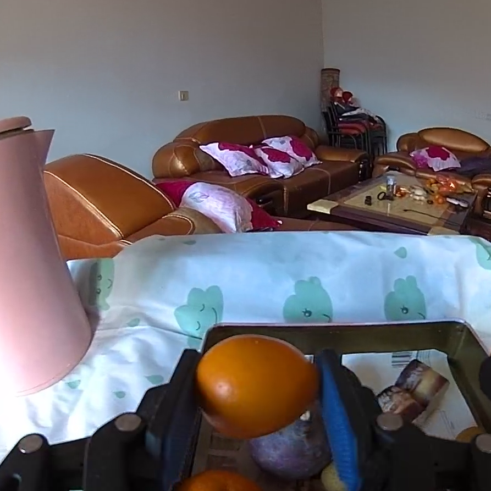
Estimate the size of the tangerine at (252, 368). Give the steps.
Physical size ~ 3.3 cm
Edges: (240, 334), (274, 432)
Size in pixels = sqrt((274 - 240)**2 + (432 - 334)**2) = 104 px
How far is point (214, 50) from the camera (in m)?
2.58
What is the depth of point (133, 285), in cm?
31.0
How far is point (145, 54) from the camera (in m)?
2.09
